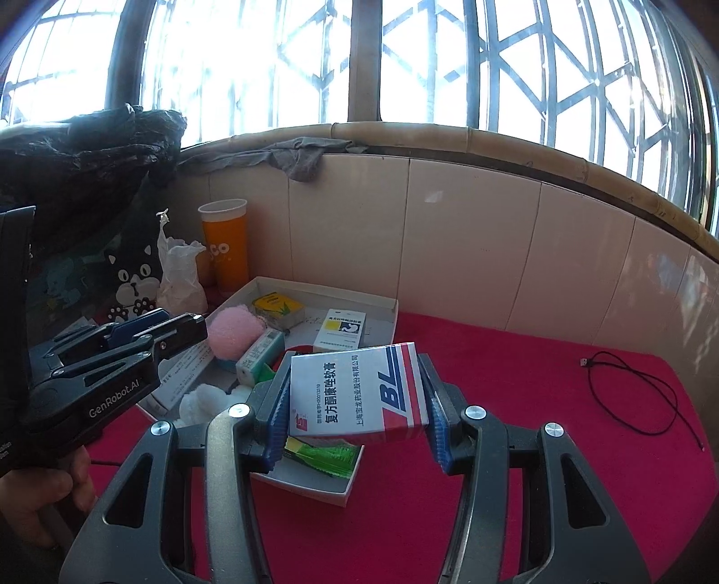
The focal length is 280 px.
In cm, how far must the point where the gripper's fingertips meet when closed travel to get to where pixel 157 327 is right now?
12.9

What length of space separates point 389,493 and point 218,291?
45.2 cm

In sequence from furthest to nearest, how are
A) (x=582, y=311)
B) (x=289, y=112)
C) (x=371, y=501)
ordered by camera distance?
(x=289, y=112), (x=582, y=311), (x=371, y=501)

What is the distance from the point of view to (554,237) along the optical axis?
0.33 m

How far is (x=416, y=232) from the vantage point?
40.5 centimetres

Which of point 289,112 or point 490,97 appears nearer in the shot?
point 490,97

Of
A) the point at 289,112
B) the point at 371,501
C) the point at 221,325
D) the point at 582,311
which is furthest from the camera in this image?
the point at 289,112

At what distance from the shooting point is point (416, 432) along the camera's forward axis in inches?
3.34

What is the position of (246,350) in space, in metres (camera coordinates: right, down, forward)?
(-0.126, 0.065, 0.300)

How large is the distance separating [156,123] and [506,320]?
775mm

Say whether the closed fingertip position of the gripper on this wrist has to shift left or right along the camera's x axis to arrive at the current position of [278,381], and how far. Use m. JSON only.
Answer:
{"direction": "left", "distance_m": 0.029}

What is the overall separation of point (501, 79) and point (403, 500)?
74.2cm

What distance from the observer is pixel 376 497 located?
7.88 inches

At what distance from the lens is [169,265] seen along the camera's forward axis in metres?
0.33

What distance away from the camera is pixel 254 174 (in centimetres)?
44.0

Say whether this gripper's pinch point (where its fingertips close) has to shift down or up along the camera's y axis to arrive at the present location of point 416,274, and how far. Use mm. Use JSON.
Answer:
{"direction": "up", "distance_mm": 68}

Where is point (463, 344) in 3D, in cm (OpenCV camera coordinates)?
(16.2, 7.6, 39.4)

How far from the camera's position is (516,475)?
0.20 meters

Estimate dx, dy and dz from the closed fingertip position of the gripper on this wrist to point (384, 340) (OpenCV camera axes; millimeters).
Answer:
(40, 31, 268)

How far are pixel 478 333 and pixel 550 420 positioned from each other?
19.3cm

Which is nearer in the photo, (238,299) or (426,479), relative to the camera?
(426,479)

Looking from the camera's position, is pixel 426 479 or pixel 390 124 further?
pixel 390 124

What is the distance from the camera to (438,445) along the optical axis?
7.2 cm

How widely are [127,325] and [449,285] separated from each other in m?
0.42

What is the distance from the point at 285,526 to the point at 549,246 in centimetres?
47.9

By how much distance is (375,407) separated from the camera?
0.285 ft

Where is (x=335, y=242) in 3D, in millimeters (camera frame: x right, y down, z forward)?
(-33, -85, 455)
